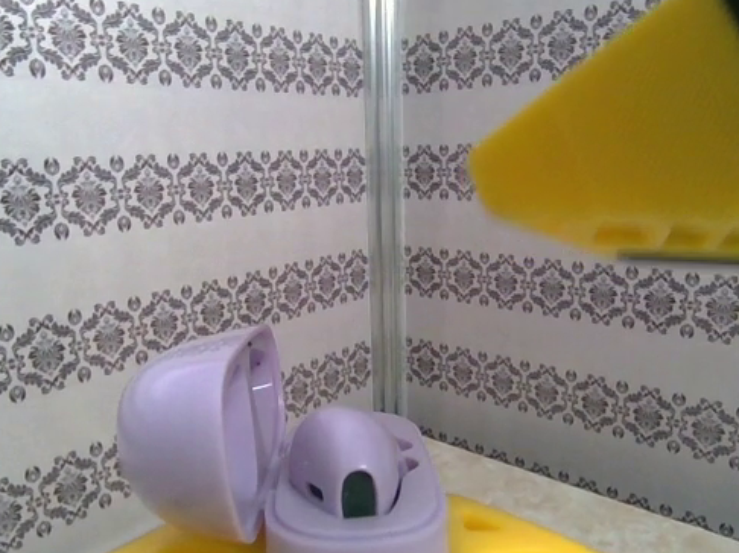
Input: The purple charging case near (x=352, y=546) — depth?
Output: 5.5 centimetres.
Input: The point at (x=376, y=298) — depth?
Output: 85.4 centimetres.
Input: The point at (x=95, y=450) — depth?
Output: 55.9 centimetres.
Input: The point at (x=674, y=315) — depth?
Output: 62.6 centimetres.
Input: The point at (x=128, y=404) — depth?
Output: 6.3 centimetres.
